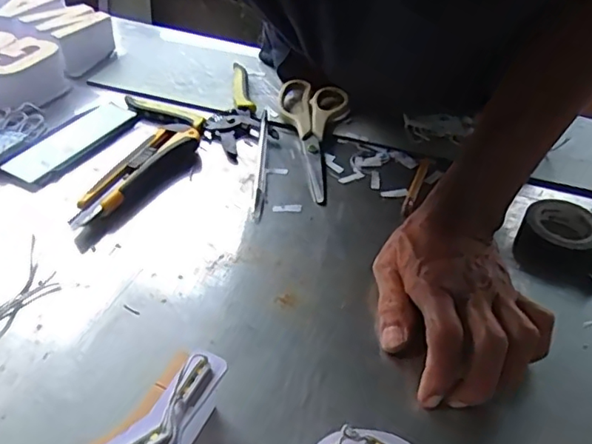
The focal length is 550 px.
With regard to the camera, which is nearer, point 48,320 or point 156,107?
point 48,320

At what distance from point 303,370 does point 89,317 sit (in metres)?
0.153

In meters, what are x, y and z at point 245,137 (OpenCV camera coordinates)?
(-0.051, -0.086, 0.561)

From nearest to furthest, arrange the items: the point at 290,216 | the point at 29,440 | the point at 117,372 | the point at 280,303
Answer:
the point at 29,440 < the point at 117,372 < the point at 280,303 < the point at 290,216

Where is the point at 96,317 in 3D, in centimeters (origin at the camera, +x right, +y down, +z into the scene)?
(-13.8, 6.6, 38.1)

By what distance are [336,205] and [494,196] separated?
13.3 centimetres

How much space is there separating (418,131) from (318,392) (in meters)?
0.298

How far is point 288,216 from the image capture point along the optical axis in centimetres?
47.0

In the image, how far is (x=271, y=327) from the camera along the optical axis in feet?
1.250

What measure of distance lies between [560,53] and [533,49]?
0.062ft

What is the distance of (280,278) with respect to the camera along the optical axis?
417 mm

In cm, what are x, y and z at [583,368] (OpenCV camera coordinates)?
(21.7, 11.1, 42.1)

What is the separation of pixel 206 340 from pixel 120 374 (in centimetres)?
5.8

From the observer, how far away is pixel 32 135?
1.735 ft

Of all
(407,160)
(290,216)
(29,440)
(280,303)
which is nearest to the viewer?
(29,440)

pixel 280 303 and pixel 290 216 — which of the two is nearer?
pixel 280 303

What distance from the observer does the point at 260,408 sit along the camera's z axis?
1.096 feet

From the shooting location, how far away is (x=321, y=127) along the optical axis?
557 mm

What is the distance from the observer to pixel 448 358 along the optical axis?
1.076ft

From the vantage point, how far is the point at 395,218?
1.548 feet

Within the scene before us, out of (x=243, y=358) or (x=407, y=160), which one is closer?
(x=243, y=358)

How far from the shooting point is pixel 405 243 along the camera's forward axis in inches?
15.37

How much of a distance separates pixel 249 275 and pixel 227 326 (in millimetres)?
50
